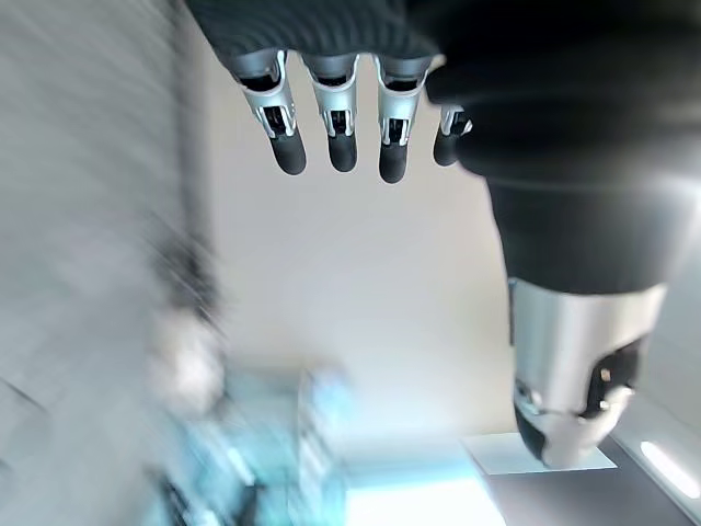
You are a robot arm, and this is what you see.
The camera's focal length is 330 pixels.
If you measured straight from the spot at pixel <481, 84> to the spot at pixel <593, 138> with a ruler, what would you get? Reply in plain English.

The estimated distance from the spot at pixel <593, 138> to the spot at pixel <481, 84> is 0.023 meters.

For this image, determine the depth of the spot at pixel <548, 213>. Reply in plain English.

The depth of the spot at pixel <548, 213> is 0.099 meters.

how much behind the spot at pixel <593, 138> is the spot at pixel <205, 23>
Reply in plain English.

The spot at pixel <205, 23> is farther from the camera than the spot at pixel <593, 138> by 0.046 meters.

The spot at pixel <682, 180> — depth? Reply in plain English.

The camera depth at the spot at pixel <682, 180> is 0.061 meters.

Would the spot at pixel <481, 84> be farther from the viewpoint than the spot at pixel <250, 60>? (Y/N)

N.

